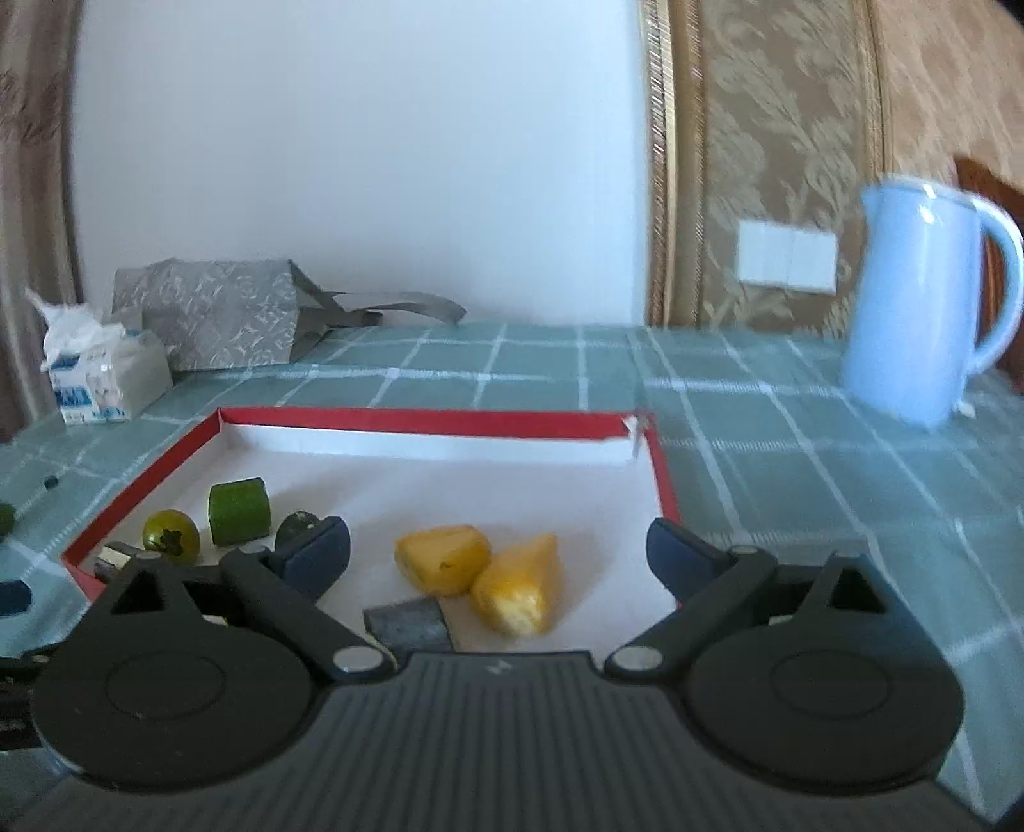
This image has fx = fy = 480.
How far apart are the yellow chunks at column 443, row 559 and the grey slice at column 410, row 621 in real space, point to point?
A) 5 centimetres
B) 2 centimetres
A)
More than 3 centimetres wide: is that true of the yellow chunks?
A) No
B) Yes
B)
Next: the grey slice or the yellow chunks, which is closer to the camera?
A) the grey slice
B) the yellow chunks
A)
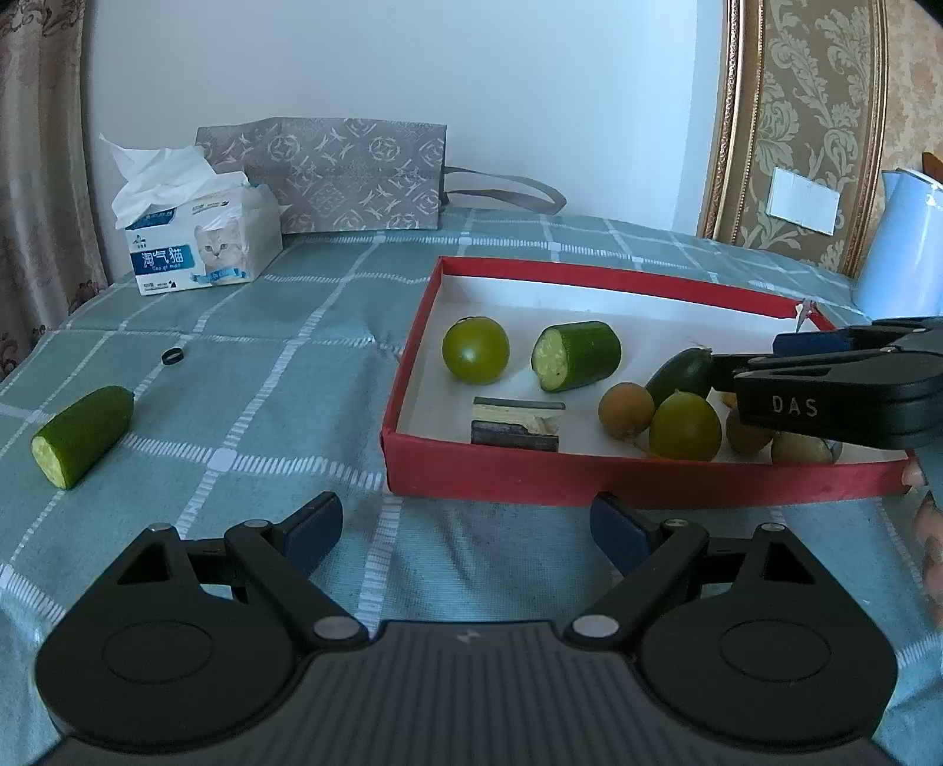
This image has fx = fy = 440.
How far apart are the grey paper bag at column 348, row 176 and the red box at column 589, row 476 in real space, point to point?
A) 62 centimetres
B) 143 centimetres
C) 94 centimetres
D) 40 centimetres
D)
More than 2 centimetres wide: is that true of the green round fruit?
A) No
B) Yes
B)
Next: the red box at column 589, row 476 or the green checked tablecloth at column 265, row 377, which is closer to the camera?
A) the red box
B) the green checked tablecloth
A)
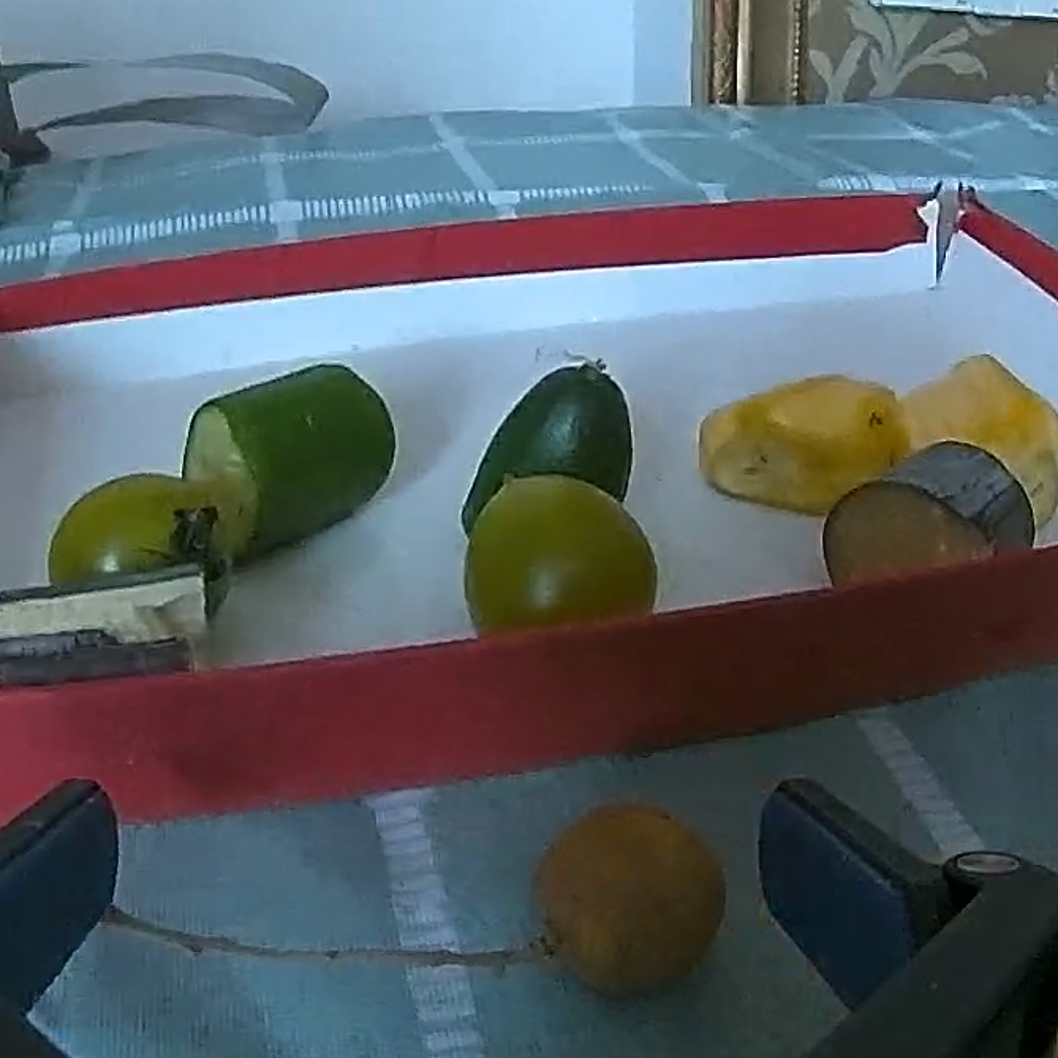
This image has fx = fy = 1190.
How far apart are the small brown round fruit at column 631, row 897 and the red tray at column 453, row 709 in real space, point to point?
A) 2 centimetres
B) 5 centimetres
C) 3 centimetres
B)
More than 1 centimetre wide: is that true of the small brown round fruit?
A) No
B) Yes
B)
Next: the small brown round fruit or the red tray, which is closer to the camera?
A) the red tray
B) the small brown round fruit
B)
